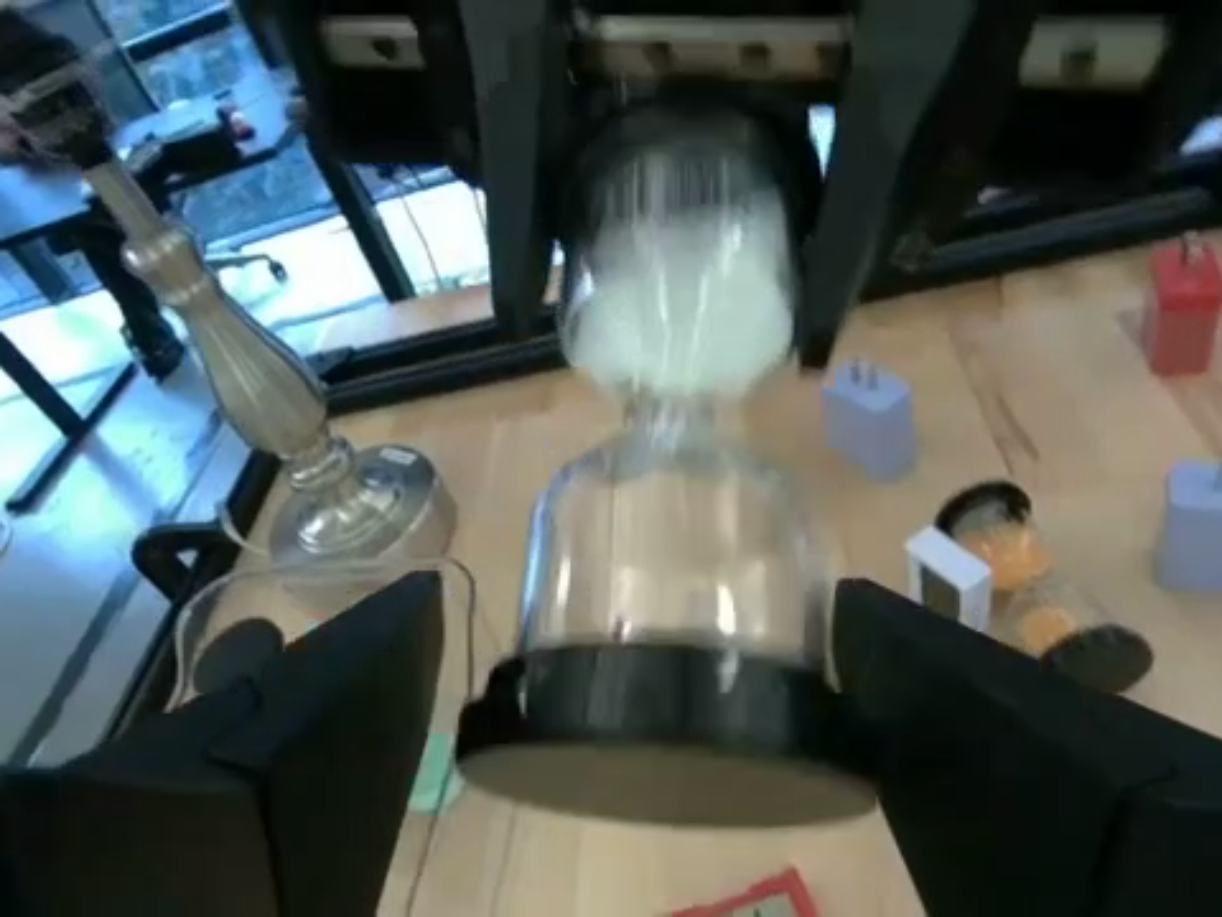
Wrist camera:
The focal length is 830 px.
Measure the red block at <1187, 271> for me, longest side. In inches, please. 2.9
distance camera the red block at <1187, 271>
In inches, please. 17.4
